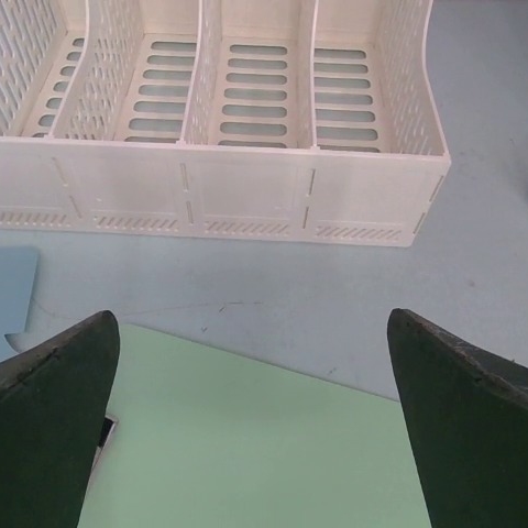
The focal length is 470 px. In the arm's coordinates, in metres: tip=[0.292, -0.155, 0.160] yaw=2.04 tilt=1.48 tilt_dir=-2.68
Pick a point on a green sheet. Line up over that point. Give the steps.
Green sheet: pixel (251, 444)
Where the gripper would land: (244, 443)
Gap right in the picture: about 0.004 m
Gap up in the picture: about 0.000 m
Picture right, in the arm's axes = (cos(yaw), sin(yaw)) = (cos(2.04), sin(2.04)) = (-0.452, 0.892)
Picture up, in the arm's axes = (-sin(yaw), cos(yaw)) = (-0.892, -0.452)
Move = gap right * picture right + gap up * picture up = 0.004 * (-0.452, 0.892) + 0.000 * (-0.892, -0.452) = (-0.002, 0.004) m
Target = tip + move = (0.292, -0.155) + (-0.002, 0.004) = (0.290, -0.151) m
Length of the move = sqrt((-0.002)^2 + 0.004^2) = 0.004 m
Lined up to begin with (within 0.02 m)? 0.004 < 0.02, so yes
